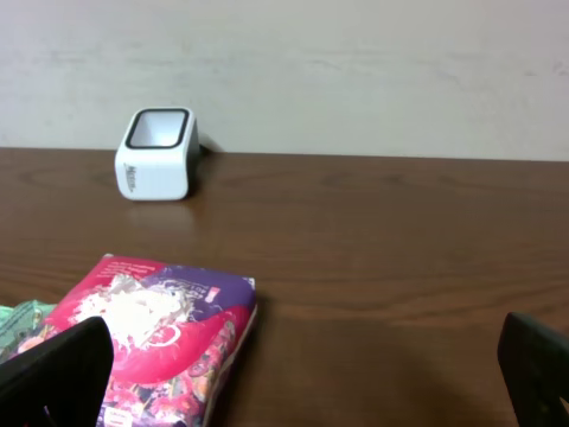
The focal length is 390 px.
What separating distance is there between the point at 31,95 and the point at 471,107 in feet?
2.14

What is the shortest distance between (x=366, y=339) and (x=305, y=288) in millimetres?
74

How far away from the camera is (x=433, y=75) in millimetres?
511

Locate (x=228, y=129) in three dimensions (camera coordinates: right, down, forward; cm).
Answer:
(-8.5, -12.7, 58.8)

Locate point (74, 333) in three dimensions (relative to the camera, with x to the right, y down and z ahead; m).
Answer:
(-0.046, 0.026, 0.085)

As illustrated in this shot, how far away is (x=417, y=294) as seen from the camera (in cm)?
33.1

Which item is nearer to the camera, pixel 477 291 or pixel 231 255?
pixel 477 291

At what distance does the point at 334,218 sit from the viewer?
0.44 m

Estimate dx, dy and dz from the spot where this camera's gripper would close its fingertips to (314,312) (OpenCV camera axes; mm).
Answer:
(22, 48, 224)

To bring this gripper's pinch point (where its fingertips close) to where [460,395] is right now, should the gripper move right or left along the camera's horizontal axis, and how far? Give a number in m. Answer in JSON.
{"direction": "right", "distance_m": 0.114}

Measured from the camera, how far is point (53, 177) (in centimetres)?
55.8

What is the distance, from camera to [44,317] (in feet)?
0.92

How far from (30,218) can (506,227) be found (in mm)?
547

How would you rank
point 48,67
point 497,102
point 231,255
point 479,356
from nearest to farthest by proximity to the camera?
point 479,356 < point 231,255 < point 497,102 < point 48,67

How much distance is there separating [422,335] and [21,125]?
2.178 feet

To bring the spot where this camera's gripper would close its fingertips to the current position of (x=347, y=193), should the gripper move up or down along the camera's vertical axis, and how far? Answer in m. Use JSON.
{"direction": "up", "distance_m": 0.059}

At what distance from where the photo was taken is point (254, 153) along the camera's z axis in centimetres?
60.6

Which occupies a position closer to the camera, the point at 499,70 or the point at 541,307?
the point at 541,307

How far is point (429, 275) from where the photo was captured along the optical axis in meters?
0.35

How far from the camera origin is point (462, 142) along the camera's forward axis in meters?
0.55

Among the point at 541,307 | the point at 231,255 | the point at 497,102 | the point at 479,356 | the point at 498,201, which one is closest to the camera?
the point at 479,356

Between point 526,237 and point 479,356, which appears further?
point 526,237

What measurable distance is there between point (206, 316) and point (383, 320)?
0.14 metres

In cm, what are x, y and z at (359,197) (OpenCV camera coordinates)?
(9.5, -2.0, 47.8)

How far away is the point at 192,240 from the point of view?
0.42 m

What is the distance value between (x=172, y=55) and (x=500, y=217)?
0.48 m

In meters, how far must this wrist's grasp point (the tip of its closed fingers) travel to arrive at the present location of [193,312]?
0.16
